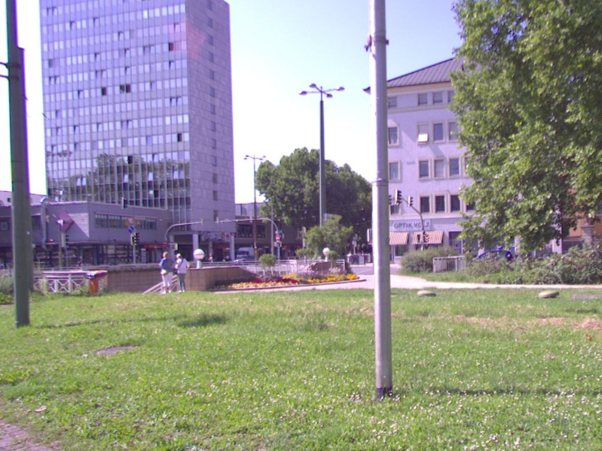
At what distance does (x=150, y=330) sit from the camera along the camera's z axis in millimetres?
9666

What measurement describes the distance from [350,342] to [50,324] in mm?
6796

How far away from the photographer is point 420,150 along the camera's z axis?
6117cm

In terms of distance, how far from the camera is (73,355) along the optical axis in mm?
8445

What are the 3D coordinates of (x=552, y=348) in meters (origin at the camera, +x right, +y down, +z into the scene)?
(2.83, 1.34, 6.24)

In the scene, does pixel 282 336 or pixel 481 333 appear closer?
pixel 481 333

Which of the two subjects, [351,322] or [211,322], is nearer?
[351,322]

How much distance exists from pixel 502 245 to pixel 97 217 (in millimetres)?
67451

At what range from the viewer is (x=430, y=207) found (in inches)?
2381

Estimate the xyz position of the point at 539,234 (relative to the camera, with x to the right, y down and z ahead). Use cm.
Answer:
(1074, 35, 2531)

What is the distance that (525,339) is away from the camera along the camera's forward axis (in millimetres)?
6857

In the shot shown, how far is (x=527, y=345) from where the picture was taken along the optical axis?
6.45m

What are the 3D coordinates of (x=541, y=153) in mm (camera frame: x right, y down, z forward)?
(10215, -3030, 24000)

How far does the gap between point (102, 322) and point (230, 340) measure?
3788mm

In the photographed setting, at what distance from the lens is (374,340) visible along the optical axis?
7383 millimetres

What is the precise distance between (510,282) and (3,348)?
61.0 ft

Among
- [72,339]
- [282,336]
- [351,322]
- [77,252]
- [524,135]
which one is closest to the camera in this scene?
[282,336]

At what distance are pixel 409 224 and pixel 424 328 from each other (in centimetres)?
5416

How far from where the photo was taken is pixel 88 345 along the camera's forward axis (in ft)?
29.6

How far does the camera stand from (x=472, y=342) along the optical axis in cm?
670

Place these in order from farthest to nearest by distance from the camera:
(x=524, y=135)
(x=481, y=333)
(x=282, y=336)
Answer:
(x=524, y=135), (x=282, y=336), (x=481, y=333)

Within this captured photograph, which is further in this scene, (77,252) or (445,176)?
(77,252)

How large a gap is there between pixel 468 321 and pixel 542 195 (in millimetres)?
19186
